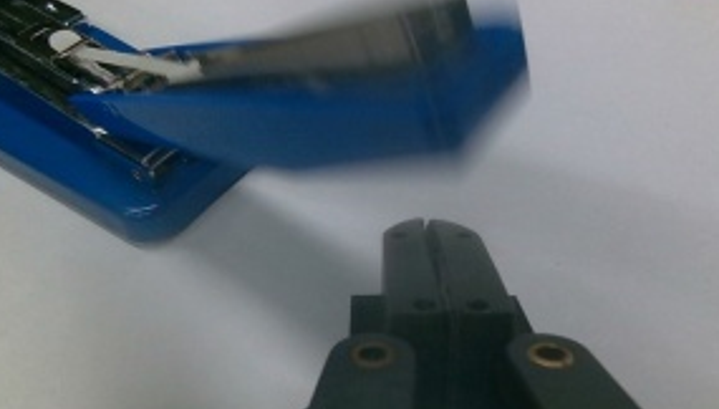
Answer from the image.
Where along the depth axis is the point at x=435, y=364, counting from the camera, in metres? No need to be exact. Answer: approx. 0.08 m
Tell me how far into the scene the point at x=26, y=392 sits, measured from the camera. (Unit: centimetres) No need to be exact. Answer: approx. 12 cm
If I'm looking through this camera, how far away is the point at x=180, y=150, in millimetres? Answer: approx. 146 mm
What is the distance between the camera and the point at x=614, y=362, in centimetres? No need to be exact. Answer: approx. 12 cm
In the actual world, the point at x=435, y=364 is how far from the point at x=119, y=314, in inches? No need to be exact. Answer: approx. 4 in
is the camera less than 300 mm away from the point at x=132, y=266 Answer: yes
